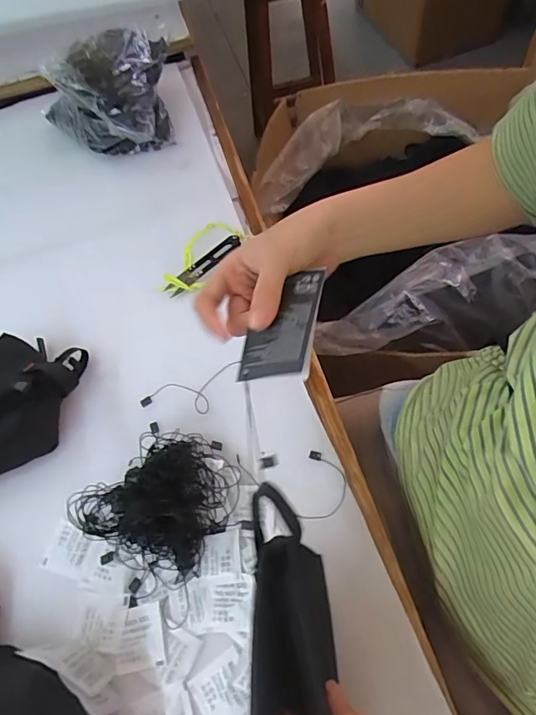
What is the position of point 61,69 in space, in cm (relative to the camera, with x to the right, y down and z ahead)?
(-24.8, -34.6, 55.5)

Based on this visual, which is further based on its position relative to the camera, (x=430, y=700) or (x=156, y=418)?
(x=156, y=418)

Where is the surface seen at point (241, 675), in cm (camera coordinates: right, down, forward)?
(-1.8, 22.8, 35.3)

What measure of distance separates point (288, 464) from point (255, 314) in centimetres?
17.0

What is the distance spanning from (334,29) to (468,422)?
2.370 m

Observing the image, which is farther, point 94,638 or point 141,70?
point 141,70

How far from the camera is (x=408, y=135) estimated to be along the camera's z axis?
1.028m

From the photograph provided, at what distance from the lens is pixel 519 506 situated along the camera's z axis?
1.024ft

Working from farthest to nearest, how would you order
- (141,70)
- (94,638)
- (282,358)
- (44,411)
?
1. (141,70)
2. (44,411)
3. (94,638)
4. (282,358)

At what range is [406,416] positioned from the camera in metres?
0.479

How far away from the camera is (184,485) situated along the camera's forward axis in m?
0.403

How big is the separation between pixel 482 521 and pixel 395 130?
0.941 m

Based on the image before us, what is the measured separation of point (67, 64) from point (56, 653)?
606 mm

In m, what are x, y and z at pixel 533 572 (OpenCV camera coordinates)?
(0.171, 0.137, 0.304)

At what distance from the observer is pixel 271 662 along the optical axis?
292 millimetres

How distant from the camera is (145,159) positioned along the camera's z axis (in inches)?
24.96

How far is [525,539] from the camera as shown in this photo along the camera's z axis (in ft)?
1.010

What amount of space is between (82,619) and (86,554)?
4.7cm

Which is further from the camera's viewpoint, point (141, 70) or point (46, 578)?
point (141, 70)

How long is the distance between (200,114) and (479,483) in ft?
1.958

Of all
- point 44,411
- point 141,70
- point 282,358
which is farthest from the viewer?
point 141,70

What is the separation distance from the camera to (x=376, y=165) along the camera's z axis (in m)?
1.091

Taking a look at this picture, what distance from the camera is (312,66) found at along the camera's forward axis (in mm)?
1573
